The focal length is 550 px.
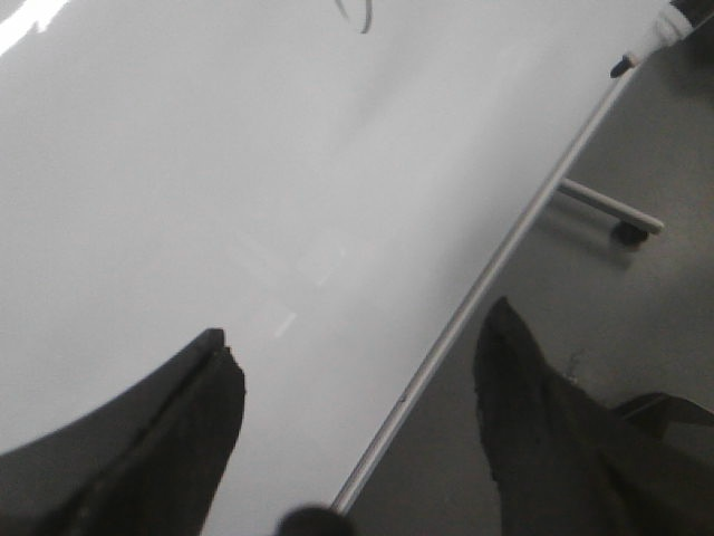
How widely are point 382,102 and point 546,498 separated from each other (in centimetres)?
32.0

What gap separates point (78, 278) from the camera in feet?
0.885

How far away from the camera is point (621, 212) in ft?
3.481

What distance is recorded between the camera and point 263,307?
33.7cm

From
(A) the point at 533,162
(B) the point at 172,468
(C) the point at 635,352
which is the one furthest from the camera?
(C) the point at 635,352

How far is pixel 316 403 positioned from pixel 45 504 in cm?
32.2

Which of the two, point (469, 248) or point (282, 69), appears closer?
point (282, 69)

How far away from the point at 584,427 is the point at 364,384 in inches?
13.03

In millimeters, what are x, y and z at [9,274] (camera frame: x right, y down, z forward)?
(-159, 14, 251)

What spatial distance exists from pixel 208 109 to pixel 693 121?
49.95 inches

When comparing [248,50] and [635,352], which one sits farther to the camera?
[635,352]

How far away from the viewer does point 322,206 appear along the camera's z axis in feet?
1.160

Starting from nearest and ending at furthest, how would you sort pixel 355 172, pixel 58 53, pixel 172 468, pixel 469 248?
pixel 172 468 < pixel 58 53 < pixel 355 172 < pixel 469 248

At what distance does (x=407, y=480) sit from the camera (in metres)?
0.981

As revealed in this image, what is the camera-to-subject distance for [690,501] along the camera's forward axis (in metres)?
0.061

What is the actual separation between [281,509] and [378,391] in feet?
0.337

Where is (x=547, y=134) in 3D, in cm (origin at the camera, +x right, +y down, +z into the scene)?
(16.7, -9.6, 48.6)

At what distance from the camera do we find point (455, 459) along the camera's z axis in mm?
990

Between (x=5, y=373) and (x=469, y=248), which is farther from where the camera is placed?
(x=469, y=248)

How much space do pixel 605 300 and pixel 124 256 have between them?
1013 millimetres

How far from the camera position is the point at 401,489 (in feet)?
3.200

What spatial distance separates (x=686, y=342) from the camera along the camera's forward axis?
1.031m

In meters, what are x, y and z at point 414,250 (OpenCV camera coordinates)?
(0.042, 0.006, 0.409)
